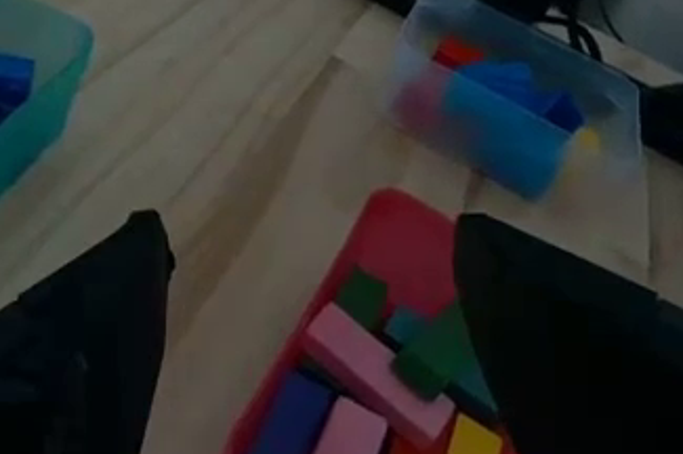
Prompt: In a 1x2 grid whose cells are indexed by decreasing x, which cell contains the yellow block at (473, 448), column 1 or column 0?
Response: column 0

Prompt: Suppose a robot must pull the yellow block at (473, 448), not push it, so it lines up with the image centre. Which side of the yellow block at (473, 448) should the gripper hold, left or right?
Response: left

